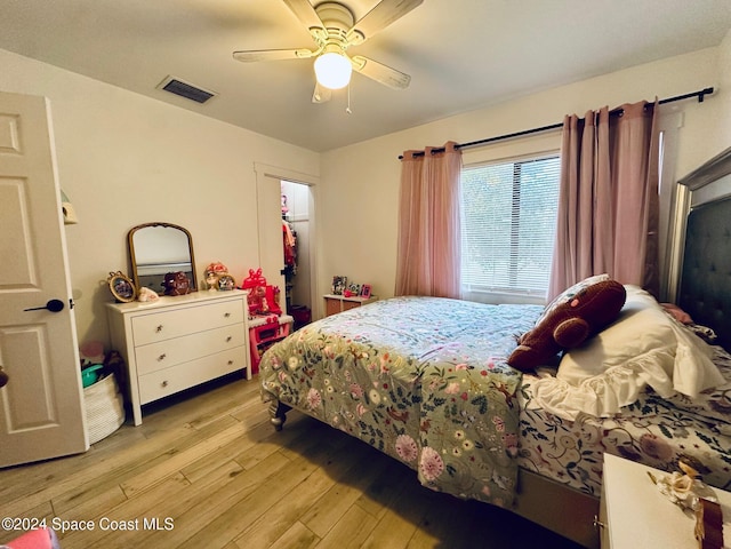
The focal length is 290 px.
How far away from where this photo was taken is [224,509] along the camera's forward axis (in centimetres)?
140

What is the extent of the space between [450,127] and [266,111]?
1.77 m

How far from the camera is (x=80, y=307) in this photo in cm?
219

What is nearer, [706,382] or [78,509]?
[706,382]

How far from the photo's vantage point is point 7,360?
1.61m

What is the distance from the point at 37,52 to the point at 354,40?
6.74 ft

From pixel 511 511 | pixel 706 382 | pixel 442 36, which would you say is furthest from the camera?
pixel 442 36

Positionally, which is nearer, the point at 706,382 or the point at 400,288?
the point at 706,382

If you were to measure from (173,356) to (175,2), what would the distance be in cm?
222

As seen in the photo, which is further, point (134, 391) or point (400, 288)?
point (400, 288)

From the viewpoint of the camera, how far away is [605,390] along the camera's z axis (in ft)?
3.23

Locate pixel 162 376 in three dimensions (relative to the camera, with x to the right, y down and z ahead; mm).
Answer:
(-1533, 773, 2195)

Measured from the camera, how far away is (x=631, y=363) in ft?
3.25

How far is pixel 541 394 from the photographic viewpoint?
1.09 meters

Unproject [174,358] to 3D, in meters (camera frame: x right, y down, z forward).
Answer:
(-1.48, 0.65, 2.25)

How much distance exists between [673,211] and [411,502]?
8.17ft

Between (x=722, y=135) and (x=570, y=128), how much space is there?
0.80m

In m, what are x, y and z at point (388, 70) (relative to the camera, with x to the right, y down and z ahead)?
(0.14, -1.22, 1.74)

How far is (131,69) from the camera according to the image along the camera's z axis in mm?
2047

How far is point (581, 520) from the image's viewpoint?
103cm

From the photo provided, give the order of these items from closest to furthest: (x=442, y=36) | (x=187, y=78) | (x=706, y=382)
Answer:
(x=706, y=382) → (x=442, y=36) → (x=187, y=78)

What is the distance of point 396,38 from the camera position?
1.76m

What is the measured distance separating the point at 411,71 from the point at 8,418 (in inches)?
131
